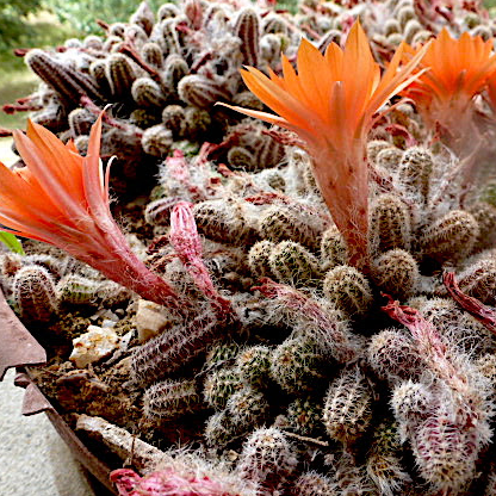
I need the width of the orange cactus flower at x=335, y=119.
~5.4 centimeters
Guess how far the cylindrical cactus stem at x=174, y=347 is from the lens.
~22.0 centimeters
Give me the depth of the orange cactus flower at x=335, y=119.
~20.0 centimeters
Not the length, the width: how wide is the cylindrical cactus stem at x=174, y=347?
~1.1 centimeters
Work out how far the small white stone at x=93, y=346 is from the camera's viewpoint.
~24.0 centimeters
